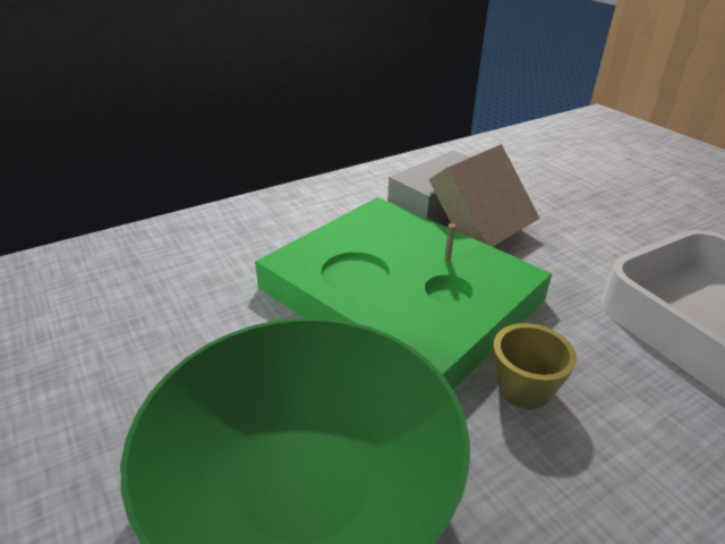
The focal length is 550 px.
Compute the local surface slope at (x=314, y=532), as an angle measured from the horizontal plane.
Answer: 0°.
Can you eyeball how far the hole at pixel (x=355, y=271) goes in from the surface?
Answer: 0.2 inches.
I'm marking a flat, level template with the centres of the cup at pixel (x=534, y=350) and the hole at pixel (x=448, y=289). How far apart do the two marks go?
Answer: 3.4 inches.
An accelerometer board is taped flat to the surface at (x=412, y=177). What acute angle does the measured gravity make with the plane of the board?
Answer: 90°.
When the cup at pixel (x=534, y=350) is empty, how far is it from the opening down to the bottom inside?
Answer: 1.2 inches.
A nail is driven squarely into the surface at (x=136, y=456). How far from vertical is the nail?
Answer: 68°.
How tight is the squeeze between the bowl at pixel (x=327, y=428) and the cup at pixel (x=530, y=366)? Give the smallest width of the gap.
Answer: 1.9 inches.
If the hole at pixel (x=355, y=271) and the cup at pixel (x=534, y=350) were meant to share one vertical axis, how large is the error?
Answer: 5.9 inches.
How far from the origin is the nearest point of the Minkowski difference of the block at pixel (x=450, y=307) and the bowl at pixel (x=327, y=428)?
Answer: 0.8 inches.
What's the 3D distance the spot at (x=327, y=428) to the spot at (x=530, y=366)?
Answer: 5.8 inches.
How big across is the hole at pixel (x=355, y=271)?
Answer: 2.1 inches.
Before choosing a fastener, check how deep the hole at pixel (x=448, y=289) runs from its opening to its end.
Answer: 0.4 inches.
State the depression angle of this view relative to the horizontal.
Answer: 36°.
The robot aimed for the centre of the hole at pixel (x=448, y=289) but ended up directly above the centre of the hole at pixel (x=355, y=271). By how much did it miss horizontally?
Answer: 2.9 inches.
